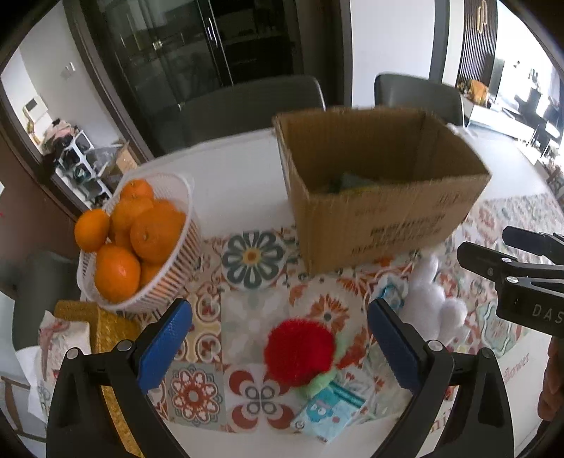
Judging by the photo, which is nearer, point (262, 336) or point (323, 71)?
point (262, 336)

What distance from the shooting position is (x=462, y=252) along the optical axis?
0.367 feet

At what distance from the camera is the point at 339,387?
0.186 meters

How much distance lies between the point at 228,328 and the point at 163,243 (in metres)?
0.137

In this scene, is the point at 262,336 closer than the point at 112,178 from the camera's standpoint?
Yes

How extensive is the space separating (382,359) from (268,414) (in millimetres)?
154

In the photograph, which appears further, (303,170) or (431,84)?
(431,84)

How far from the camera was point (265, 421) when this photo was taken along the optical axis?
0.636ft

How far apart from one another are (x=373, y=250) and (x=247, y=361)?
205 millimetres

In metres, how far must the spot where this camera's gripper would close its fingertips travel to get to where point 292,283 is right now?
0.155

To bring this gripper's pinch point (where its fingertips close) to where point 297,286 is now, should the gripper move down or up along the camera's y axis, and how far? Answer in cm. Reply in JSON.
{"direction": "down", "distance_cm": 2.7}

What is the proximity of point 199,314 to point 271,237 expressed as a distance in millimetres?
155

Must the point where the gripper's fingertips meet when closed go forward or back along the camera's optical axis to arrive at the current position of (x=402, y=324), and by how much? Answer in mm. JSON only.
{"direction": "back", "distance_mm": 52}

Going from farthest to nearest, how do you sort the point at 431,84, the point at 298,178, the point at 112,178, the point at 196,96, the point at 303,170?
the point at 112,178 → the point at 196,96 → the point at 431,84 → the point at 303,170 → the point at 298,178

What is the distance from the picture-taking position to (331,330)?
245mm

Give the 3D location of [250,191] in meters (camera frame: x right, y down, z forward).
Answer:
(-0.052, -0.085, 0.379)

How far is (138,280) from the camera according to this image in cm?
22.9

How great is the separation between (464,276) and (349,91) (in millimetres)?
1283

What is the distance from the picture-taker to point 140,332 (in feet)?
0.879

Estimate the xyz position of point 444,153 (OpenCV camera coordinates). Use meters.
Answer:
(0.234, -0.122, 0.223)

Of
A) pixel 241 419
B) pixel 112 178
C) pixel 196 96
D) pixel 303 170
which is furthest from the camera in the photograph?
pixel 112 178

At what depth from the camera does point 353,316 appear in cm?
24.8

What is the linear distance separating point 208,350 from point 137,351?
0.219 meters

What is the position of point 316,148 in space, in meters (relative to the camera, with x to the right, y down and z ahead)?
(0.050, -0.123, 0.274)

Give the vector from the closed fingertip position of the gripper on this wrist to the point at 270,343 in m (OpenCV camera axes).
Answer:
(-0.009, 0.072, 0.075)

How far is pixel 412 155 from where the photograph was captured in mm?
293

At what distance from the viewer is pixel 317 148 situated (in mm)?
273
